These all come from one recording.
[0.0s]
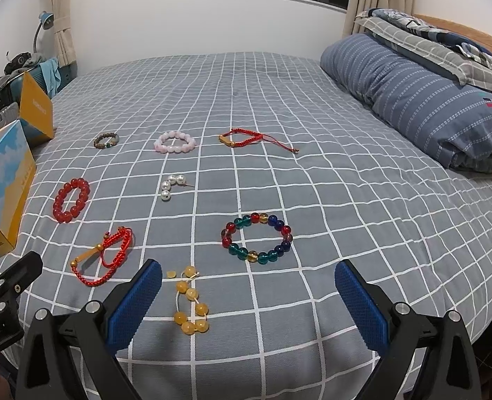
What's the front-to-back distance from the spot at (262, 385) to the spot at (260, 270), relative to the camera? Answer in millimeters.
About 74 mm.

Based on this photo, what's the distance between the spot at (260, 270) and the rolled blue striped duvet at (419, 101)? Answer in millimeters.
About 531 mm.

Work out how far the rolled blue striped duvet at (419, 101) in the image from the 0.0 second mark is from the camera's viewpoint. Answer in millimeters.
About 351 mm.

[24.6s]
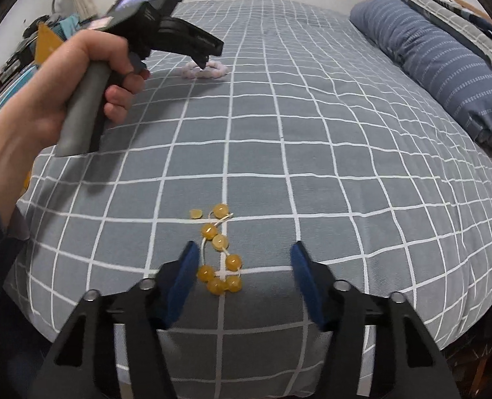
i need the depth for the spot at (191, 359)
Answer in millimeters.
About 87 mm.

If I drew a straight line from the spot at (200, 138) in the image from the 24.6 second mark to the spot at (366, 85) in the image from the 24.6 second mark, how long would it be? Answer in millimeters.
About 287 mm.

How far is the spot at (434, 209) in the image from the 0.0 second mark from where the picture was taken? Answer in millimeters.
About 248 mm.

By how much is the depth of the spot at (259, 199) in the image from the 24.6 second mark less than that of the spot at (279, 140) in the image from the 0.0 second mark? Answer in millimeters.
211 mm.

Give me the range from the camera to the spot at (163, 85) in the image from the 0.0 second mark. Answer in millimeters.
About 673 mm.

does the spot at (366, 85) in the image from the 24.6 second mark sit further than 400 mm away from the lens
No.

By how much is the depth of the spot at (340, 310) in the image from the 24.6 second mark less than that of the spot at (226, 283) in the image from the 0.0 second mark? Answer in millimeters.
109 mm.

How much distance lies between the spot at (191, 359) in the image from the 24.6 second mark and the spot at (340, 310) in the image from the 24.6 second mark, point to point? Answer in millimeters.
About 88 mm.

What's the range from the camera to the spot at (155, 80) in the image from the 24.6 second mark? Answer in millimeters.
About 236 mm.

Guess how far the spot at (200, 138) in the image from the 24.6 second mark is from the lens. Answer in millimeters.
About 173 mm.

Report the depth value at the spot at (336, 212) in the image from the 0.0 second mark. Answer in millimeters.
About 241 mm.

